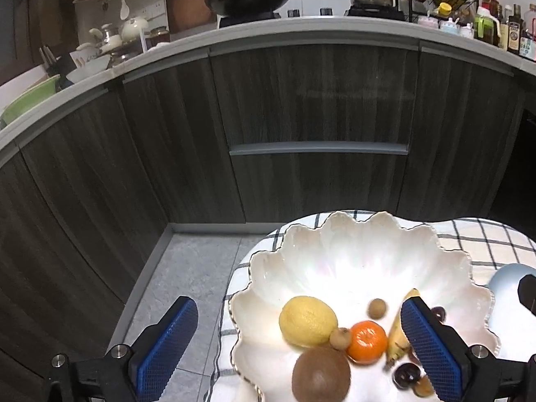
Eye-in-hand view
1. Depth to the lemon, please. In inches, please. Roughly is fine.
9
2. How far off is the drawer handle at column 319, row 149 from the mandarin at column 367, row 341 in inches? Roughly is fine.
26
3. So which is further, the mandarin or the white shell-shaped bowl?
white shell-shaped bowl
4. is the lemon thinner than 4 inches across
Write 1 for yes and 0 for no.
1
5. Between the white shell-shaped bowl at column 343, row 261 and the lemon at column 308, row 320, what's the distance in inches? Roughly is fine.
5
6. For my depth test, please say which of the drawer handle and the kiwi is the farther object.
drawer handle
